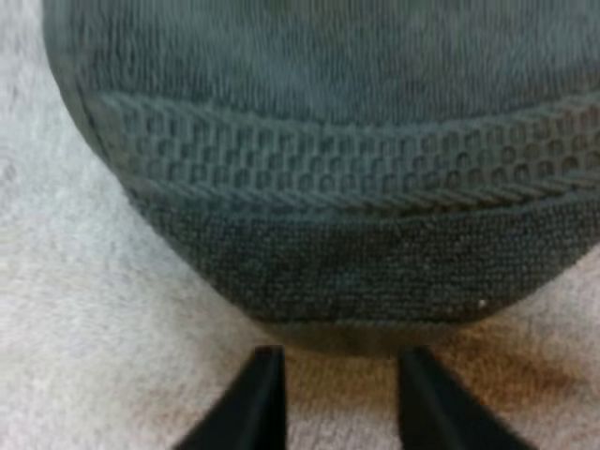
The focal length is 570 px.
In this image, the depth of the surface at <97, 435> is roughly 18.8 centimetres.
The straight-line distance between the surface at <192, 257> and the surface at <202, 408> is 6.0 centimetres.
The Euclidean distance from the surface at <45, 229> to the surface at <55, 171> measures 2.0 centimetres.
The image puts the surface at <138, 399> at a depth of 18.7 centimetres.
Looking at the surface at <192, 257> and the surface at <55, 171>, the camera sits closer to the surface at <192, 257>.
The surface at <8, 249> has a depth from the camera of 19.2 centimetres.
